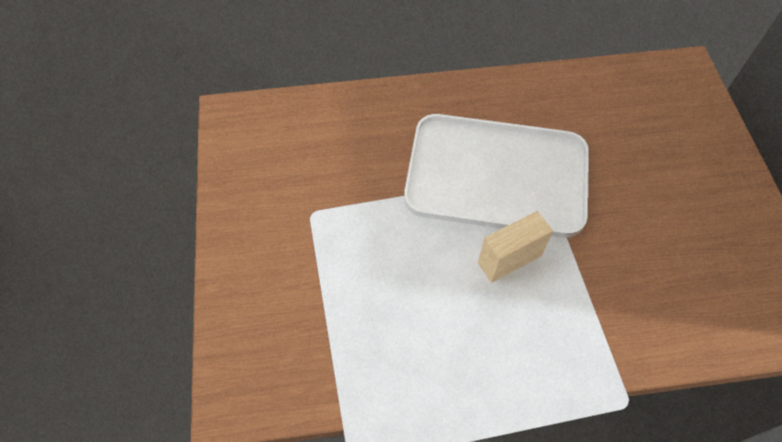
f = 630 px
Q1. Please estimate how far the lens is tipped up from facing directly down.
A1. 30°

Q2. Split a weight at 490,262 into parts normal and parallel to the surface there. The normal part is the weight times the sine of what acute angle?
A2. 0°

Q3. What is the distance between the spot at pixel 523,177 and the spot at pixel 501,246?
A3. 17 centimeters

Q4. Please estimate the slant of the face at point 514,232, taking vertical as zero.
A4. 90°

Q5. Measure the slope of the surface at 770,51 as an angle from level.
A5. 90°

